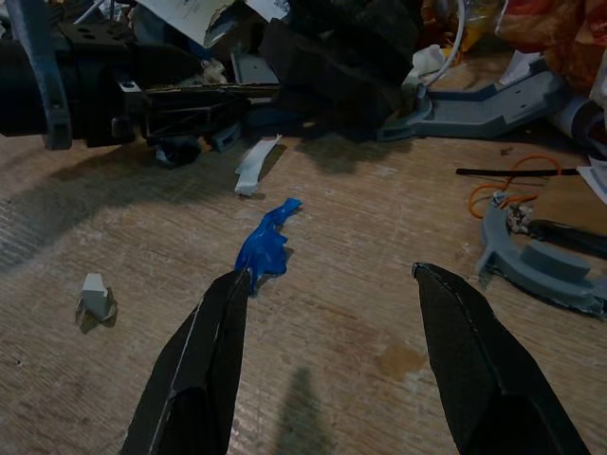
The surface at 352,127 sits 11.3 inches from the camera.
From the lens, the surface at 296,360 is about 5.8 inches away.
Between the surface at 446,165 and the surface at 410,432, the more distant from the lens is the surface at 446,165.
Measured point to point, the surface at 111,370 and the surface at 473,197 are 7.7 inches apart.
